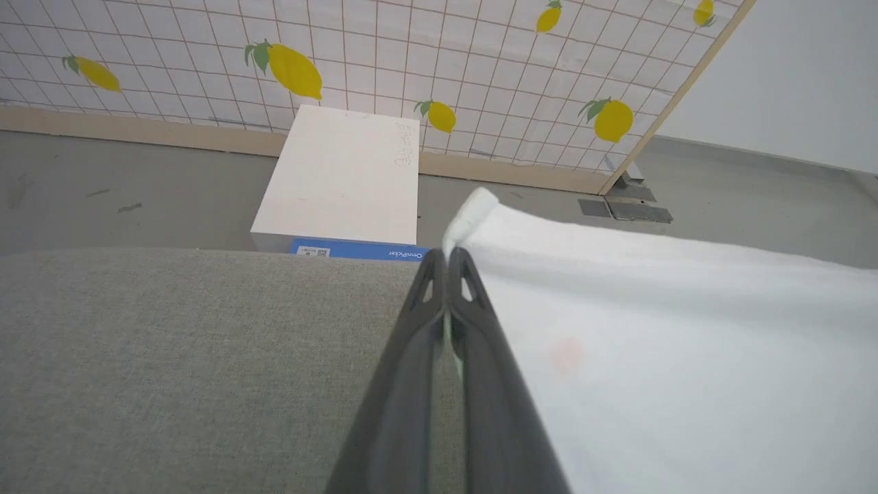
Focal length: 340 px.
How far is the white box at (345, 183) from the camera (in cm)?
52.4
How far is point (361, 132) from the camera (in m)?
0.608
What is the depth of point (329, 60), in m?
0.556
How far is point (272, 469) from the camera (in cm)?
13.4
